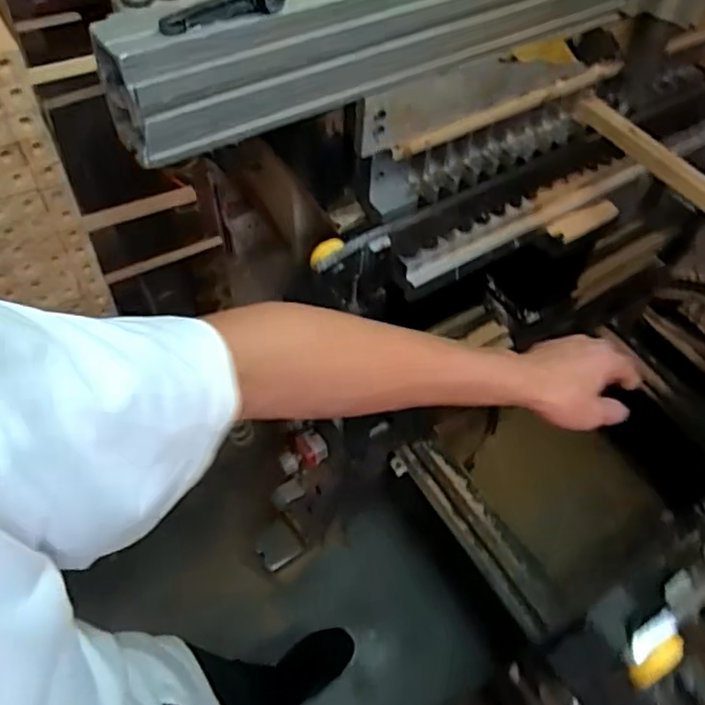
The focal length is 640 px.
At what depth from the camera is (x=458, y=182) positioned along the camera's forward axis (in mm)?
826

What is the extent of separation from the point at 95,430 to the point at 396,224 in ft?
1.75

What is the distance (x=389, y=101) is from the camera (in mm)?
640

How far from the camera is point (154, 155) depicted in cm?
53.7

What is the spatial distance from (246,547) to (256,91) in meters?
1.18

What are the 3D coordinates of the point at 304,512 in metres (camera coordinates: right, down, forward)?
(-0.104, 0.353, 1.436)

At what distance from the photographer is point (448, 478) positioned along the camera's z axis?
4.376ft

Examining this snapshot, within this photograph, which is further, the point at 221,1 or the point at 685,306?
the point at 685,306

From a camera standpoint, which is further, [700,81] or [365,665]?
[365,665]

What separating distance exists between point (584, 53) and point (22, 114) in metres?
0.63

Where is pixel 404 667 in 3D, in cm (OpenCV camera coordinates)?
(11.6, 68.8, 142.7)

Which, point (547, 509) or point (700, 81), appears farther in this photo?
point (547, 509)

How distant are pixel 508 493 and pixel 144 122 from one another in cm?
157.3

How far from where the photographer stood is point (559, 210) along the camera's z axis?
1.01m

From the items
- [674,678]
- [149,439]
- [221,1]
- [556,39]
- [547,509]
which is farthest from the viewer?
[547,509]

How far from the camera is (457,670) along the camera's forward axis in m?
1.42

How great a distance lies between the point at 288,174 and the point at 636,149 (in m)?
0.49

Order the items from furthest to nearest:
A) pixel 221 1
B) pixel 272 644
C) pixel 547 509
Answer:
pixel 547 509 > pixel 272 644 > pixel 221 1

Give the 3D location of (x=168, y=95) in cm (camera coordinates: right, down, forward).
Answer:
(-14.7, -20.6, 50.4)

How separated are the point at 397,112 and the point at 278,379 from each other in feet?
1.22

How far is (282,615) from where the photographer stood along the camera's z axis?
143.9cm

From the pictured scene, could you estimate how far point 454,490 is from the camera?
1323mm

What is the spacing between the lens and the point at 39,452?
25.4 centimetres
